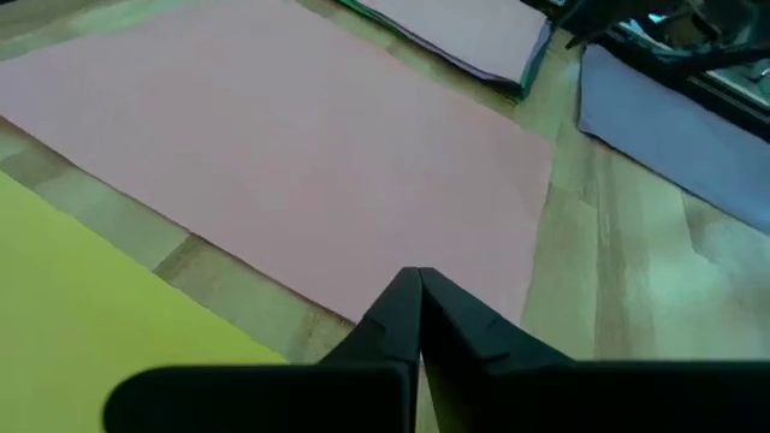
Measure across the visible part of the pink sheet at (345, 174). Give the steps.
Real size ≈ 30.6 cm
Endpoints: (93, 36), (529, 275)
Size in pixels = √((529 − 93)² + (275 − 36)²) = 497 px
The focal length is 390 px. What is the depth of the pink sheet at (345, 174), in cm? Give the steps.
Depth = focal length × real size / size in pixels = 390 × 30.6 / 497 = 24.0 cm
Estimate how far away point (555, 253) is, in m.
0.260
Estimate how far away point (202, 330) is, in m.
0.162
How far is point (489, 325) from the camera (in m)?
0.072
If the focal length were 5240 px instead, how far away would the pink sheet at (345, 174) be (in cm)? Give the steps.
Depth = focal length × real size / size in pixels = 5240 × 30.6 / 497 = 322.6 cm
